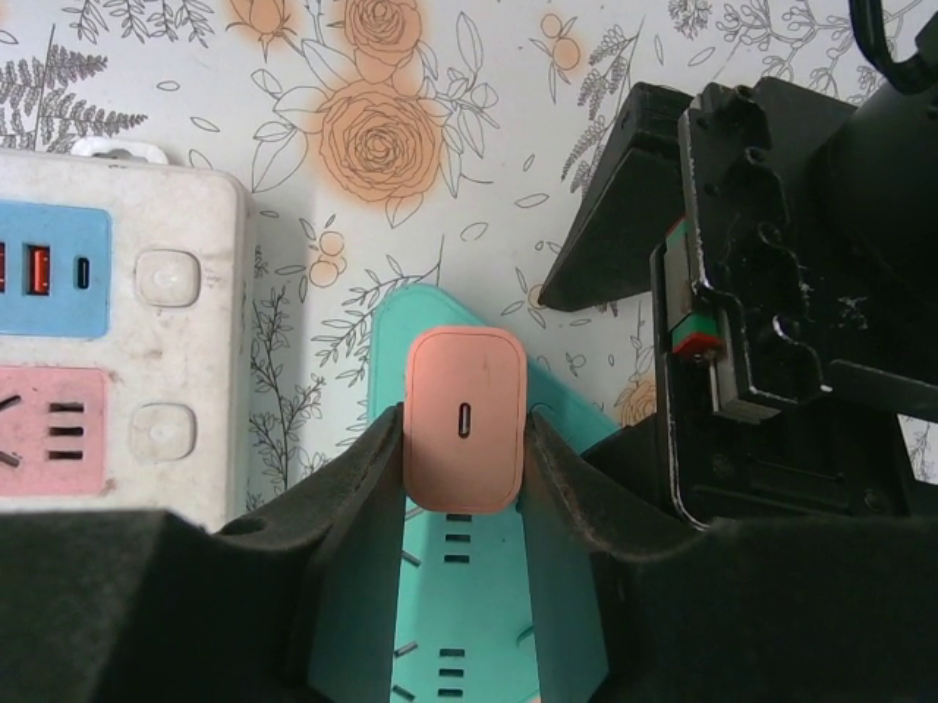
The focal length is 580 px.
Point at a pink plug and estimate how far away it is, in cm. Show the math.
Location: (462, 396)
Endpoints: (459, 515), (469, 326)
Size in the image = sqrt((469 - 459)^2 + (515 - 326)^2) = 189 px
True size ≈ 4.2 cm
Depth = focal length * true size / size in the image = 580 * 4.2 / 189 = 12.9 cm
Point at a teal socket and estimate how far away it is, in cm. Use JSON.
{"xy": [384, 340], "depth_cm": 17.3}
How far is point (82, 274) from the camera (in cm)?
15.0
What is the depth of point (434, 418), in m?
0.128
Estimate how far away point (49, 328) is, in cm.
14.9
